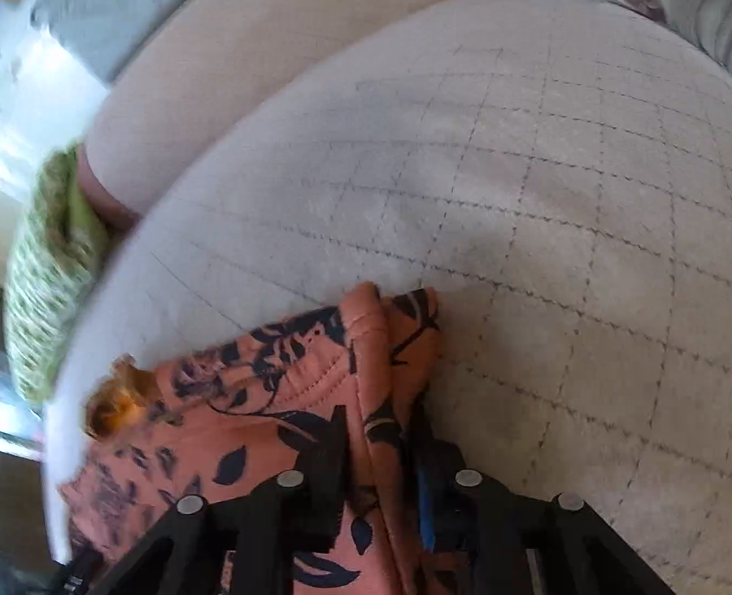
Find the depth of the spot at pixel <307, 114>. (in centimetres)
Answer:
Approximately 29.4 cm
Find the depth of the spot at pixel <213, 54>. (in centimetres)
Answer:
Approximately 36.3 cm
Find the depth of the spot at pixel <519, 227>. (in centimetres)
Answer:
Approximately 13.3 cm
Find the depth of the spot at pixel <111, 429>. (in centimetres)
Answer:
Approximately 22.9 cm
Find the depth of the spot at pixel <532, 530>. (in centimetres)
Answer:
Approximately 5.7 cm
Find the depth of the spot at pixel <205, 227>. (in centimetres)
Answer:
Approximately 29.7 cm
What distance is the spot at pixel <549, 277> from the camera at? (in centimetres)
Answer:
Approximately 11.7 cm
